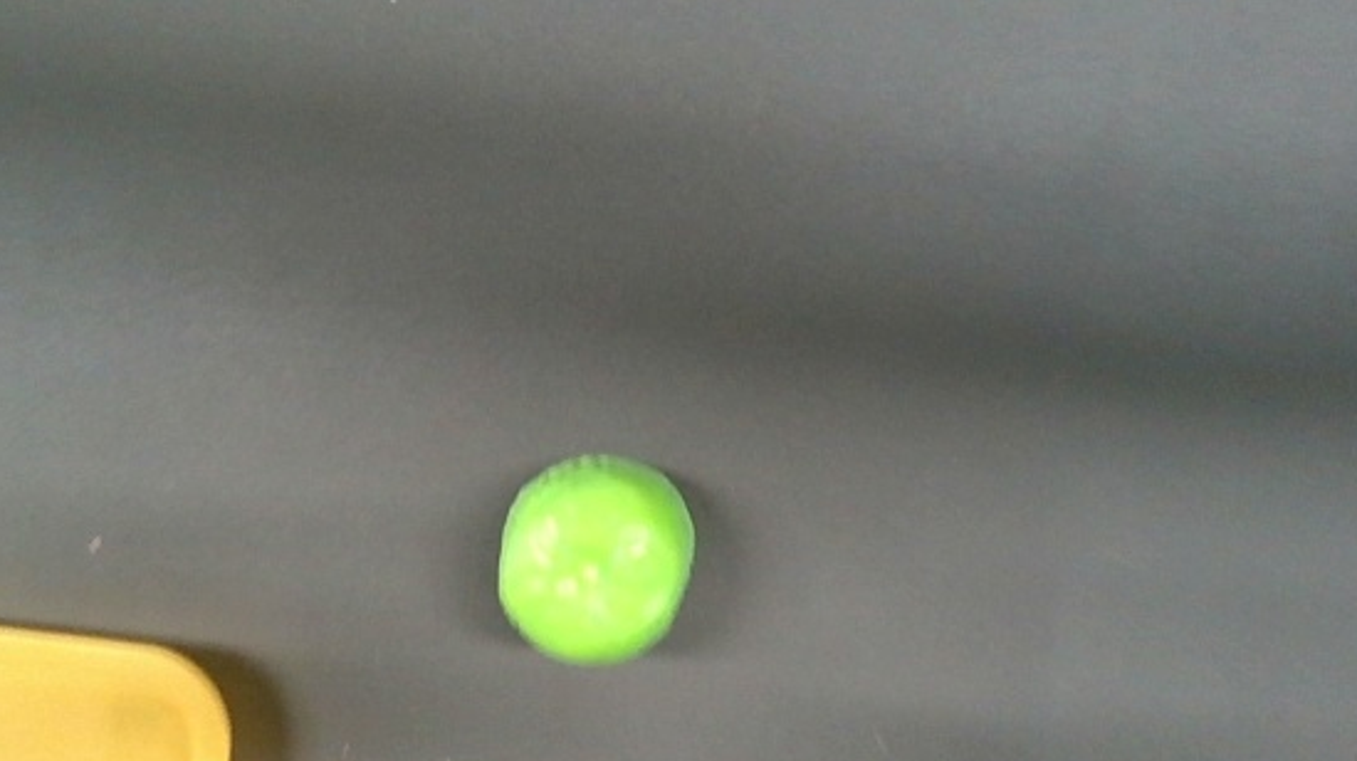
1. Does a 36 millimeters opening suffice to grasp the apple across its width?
Nope
